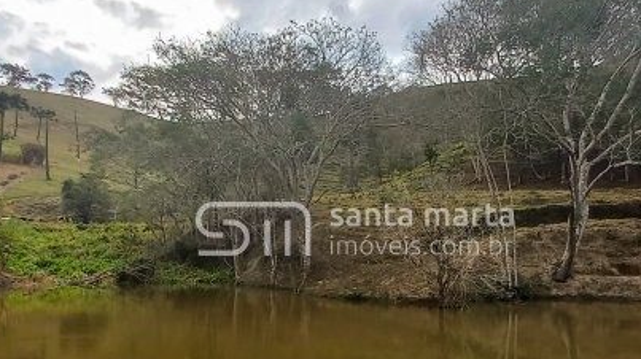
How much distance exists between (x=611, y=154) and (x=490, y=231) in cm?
582

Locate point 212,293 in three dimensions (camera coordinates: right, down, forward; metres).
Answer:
(-4.48, 4.80, 25.02)

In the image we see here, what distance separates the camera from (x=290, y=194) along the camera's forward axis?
28.2 m

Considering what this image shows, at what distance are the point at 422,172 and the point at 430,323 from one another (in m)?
17.5

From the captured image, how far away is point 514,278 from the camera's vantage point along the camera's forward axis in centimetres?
2033

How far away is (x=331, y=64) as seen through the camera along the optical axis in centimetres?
2644

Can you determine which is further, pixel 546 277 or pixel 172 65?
pixel 172 65

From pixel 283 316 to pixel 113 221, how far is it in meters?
29.2

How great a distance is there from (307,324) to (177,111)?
53.6 feet

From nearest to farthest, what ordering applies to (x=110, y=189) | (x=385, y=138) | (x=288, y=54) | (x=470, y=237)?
(x=470, y=237)
(x=288, y=54)
(x=385, y=138)
(x=110, y=189)

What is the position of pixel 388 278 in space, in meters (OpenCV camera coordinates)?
(2.62, 3.78, 22.25)

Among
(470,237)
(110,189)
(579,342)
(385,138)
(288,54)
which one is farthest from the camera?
(110,189)

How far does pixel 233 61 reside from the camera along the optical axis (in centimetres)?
2676

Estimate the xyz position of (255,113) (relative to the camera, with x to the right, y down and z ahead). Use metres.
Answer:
(-2.84, -2.87, 27.37)

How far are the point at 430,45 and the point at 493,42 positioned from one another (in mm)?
2361

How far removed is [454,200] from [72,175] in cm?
5159

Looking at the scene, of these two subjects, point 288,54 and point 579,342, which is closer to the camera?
point 579,342

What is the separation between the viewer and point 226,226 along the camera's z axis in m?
30.6

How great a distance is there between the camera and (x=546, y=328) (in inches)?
578

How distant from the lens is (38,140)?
76.7 meters

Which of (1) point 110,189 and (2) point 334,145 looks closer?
(2) point 334,145

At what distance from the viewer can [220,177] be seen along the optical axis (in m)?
30.9

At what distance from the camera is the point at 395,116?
90.0ft
